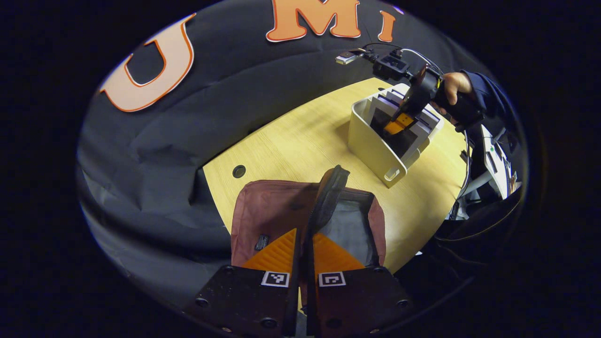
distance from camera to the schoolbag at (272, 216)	37.1 centimeters
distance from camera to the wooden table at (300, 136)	57.6 centimeters
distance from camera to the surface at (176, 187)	45.7 centimeters
